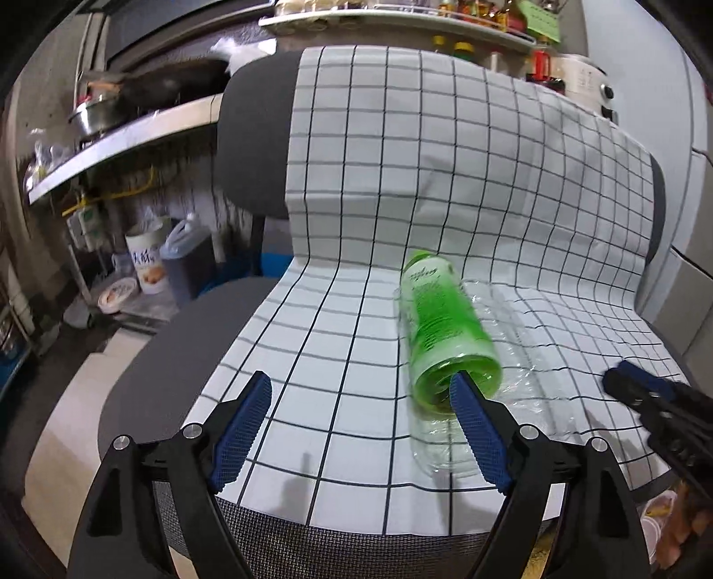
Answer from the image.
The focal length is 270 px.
[request] The dark jug near (187, 267) and the point at (352, 296): which is further from the camera?
[reply] the dark jug near (187, 267)
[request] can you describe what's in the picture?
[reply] a gripper with blue pads is in front of a green container lying on clear plastic over a white grid-patterned sheet draped on a dark chair, with cluttered shelves behind.
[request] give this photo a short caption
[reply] green bottle on a checked sheet
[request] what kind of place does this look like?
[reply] it looks like a cluttered kitchen or storage area with shelves of pots and jars.
